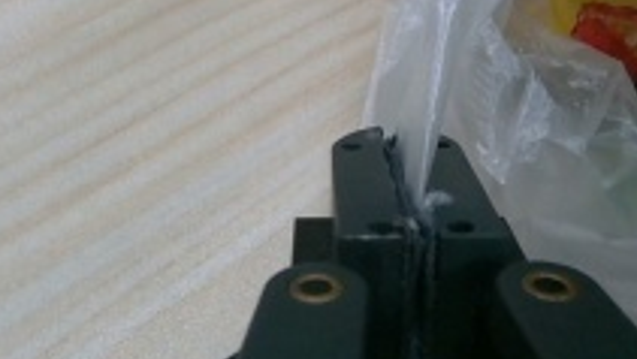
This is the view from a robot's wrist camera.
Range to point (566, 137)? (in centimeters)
13.4
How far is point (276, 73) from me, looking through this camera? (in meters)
0.149
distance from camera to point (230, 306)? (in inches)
4.9
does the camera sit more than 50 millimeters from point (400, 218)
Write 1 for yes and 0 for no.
1
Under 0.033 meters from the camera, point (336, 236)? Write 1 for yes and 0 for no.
0
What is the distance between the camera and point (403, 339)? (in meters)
0.083
